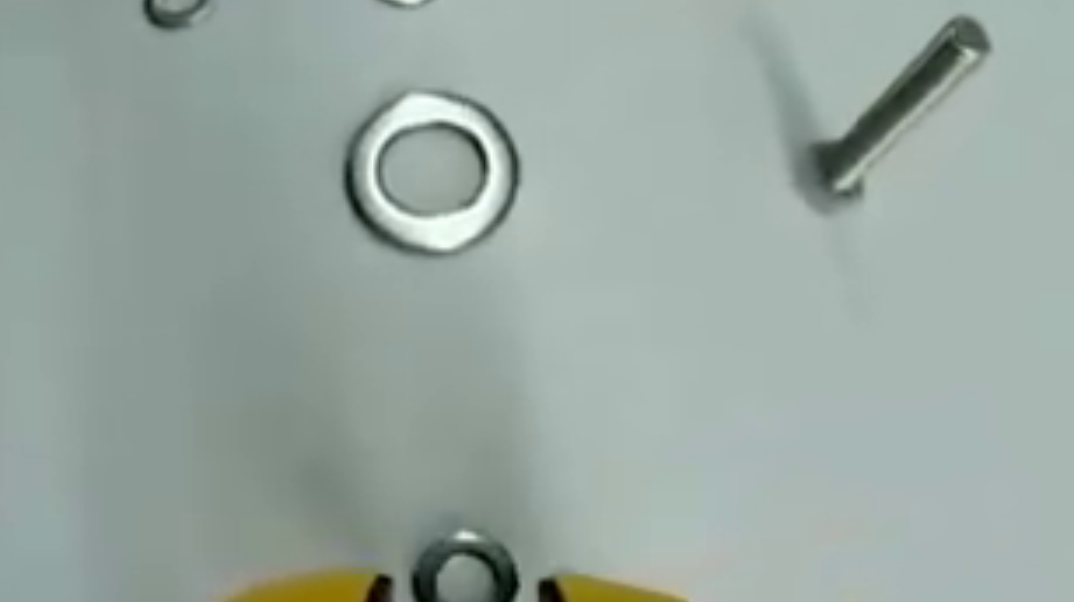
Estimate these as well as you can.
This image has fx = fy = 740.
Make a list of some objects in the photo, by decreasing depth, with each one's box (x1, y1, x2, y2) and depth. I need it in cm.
- silver metal washer: [346, 91, 518, 256], 14.7 cm
- silver metal bolt: [812, 18, 994, 200], 14.0 cm

